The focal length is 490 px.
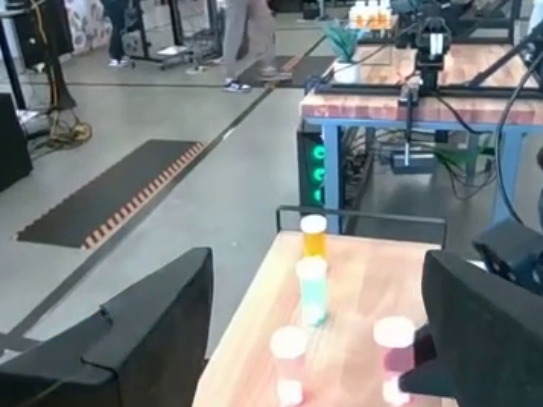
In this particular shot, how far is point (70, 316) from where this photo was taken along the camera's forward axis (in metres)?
2.13

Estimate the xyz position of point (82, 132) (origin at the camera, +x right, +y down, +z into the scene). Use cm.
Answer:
(-158.4, -59.9, 416.3)

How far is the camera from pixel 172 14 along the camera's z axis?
248.68 inches

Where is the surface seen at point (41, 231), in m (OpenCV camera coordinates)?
(-1.303, 0.157, 2.831)

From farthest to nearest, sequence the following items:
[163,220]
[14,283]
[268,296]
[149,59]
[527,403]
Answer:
[149,59], [163,220], [14,283], [268,296], [527,403]

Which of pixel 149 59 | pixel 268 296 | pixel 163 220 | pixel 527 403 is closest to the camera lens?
pixel 527 403

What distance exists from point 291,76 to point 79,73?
2.67 metres

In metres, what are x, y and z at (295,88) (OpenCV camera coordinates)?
(0.259, -1.208, 5.135)

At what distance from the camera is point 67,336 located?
6.7 cm

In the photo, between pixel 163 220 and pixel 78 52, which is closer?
pixel 163 220

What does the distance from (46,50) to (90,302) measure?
3.31 meters

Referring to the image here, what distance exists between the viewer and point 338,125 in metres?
1.67

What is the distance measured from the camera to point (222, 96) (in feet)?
16.42

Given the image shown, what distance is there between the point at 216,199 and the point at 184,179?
400 millimetres

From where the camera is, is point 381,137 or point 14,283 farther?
point 381,137

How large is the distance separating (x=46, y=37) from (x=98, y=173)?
1.97 m

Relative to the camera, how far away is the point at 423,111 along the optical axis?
1.58 m

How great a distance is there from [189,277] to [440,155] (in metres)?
2.75

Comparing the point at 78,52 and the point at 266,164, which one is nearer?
the point at 266,164

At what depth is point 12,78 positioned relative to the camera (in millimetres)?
4351

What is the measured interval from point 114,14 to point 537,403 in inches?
256.33

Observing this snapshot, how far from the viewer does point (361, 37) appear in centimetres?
207.4

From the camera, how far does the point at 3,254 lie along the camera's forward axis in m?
2.64
